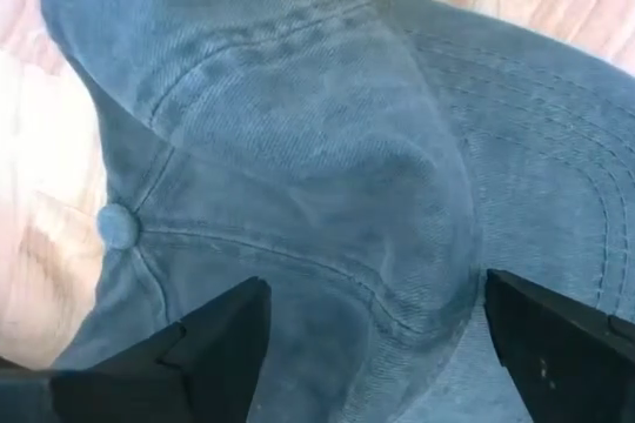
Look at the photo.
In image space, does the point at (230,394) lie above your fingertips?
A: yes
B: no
B
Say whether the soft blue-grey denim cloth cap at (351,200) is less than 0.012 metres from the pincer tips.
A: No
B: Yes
A
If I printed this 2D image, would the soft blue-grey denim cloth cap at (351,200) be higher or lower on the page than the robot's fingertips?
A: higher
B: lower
A
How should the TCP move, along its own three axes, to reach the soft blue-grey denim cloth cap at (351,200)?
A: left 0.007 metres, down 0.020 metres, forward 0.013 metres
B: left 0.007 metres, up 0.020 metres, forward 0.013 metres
B
